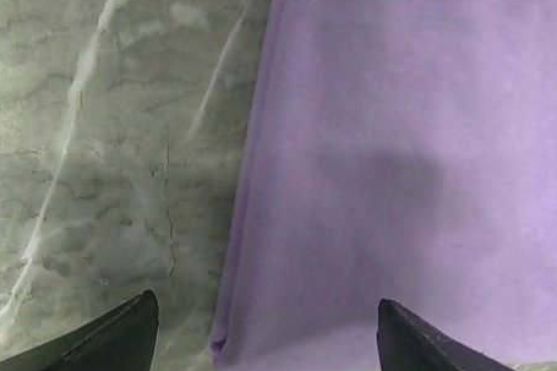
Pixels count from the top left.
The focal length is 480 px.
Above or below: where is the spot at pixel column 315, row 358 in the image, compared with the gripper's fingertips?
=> below
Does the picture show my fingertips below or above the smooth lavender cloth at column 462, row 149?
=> below
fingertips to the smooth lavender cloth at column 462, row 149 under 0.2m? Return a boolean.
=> true
